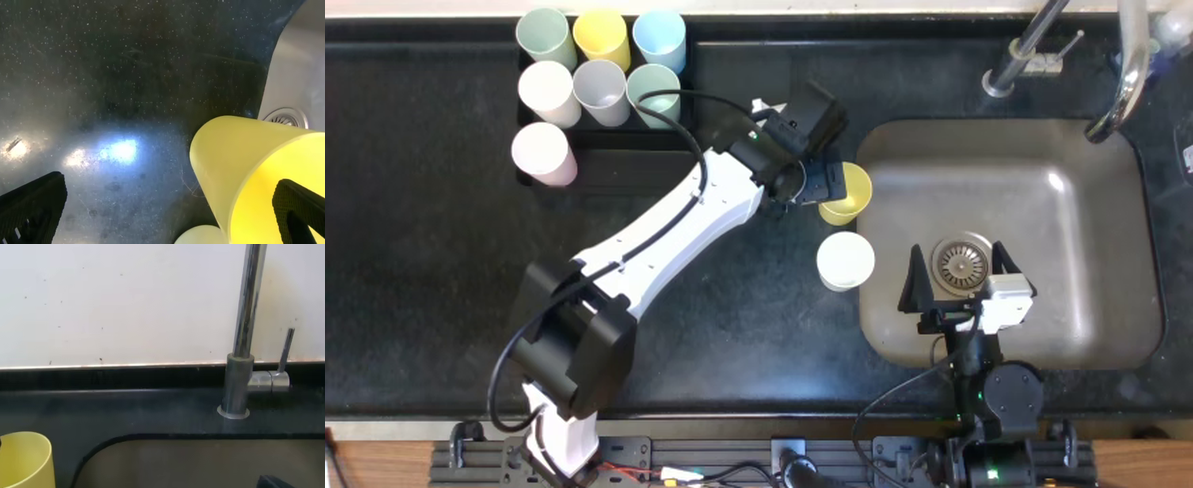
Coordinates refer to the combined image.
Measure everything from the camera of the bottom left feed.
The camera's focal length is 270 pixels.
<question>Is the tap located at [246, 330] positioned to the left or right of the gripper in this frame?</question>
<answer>Hmm, right.</answer>
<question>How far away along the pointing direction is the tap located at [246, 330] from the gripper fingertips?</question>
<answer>29.7cm ahead.</answer>
